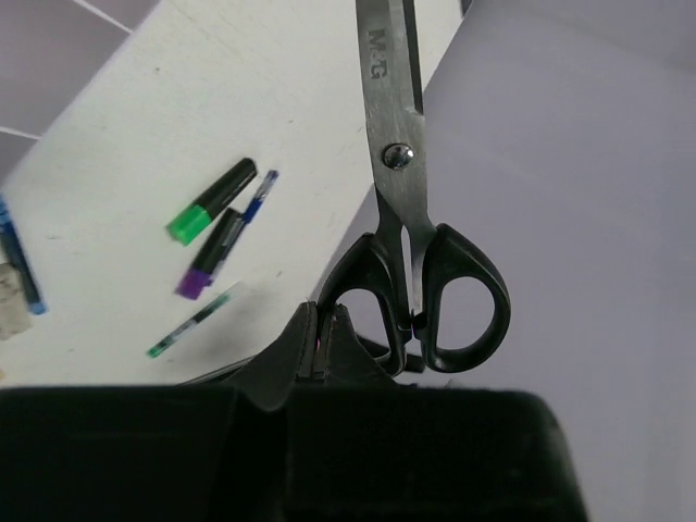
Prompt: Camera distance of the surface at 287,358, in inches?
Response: It's roughly 3.7 inches from the lens.

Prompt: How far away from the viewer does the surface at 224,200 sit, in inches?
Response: The surface at 224,200 sits about 15.9 inches away.

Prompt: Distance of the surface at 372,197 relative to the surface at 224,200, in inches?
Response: My estimate is 17.5 inches.

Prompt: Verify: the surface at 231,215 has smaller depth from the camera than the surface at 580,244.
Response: yes

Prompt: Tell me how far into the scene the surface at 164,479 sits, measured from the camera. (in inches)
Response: It's about 1.2 inches away.

